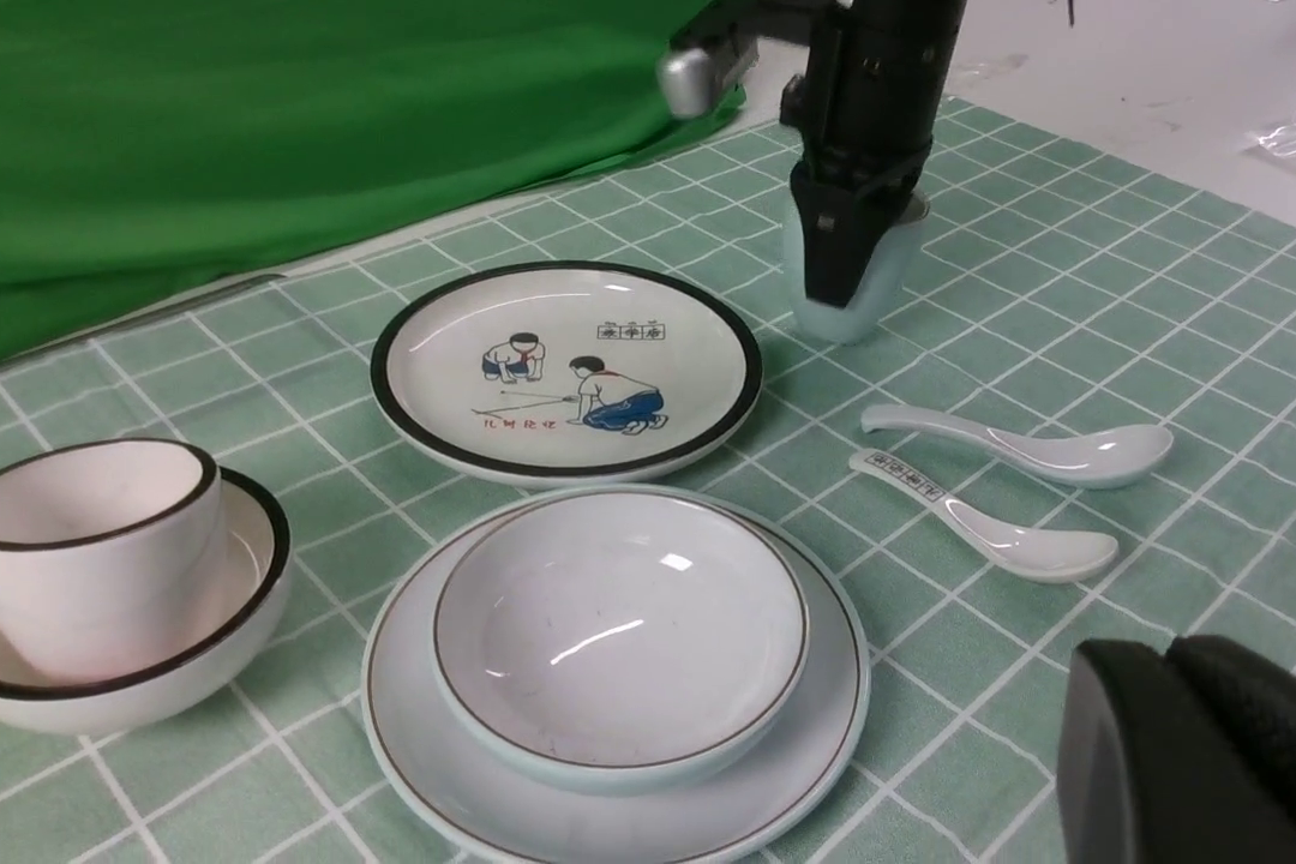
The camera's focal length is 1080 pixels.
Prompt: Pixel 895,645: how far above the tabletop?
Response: 0.0 centimetres.

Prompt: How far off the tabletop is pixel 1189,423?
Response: 0.0 centimetres.

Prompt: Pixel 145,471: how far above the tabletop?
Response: 7.1 centimetres.

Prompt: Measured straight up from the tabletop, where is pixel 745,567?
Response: 4.3 centimetres.

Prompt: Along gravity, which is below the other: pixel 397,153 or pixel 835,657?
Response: Pixel 835,657.

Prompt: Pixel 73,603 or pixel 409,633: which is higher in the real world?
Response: Pixel 73,603.

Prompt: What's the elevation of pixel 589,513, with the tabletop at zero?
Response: 4.7 centimetres.

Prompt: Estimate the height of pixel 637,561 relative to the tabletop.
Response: 3.2 centimetres.

